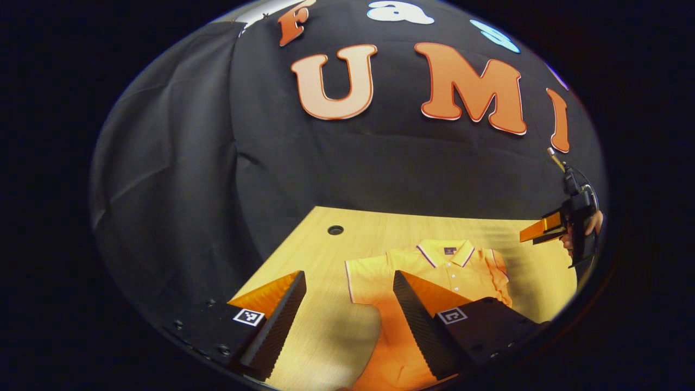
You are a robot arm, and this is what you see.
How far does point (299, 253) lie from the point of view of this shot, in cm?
49.5
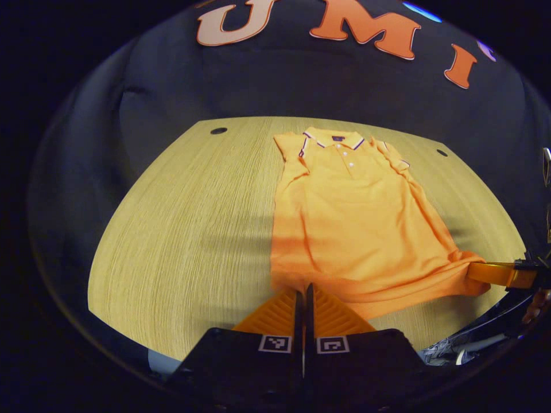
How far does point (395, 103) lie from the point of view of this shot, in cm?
48.2
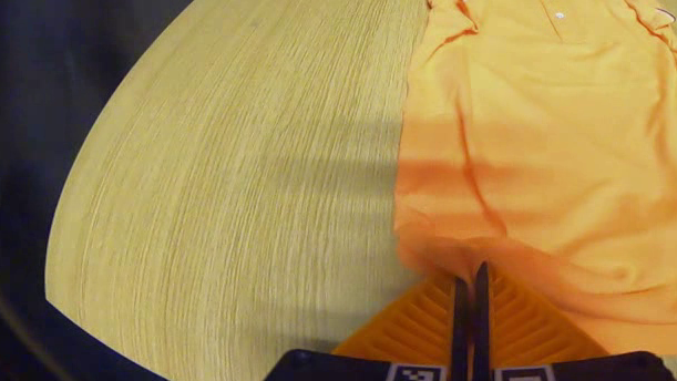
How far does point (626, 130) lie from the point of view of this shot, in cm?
20.0
